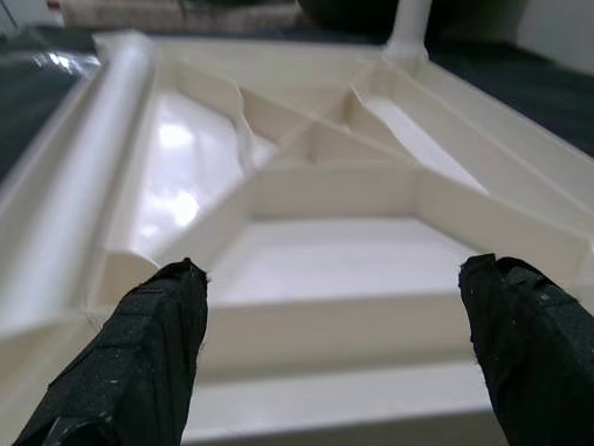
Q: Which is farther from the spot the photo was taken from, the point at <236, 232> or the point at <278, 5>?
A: point at <278, 5>
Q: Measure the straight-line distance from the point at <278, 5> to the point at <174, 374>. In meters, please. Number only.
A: 1.071
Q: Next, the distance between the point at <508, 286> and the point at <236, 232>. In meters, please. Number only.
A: 0.165
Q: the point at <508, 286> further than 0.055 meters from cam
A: Yep
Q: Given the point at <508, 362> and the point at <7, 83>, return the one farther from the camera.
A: point at <7, 83>
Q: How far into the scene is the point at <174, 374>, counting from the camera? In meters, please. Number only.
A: 0.082
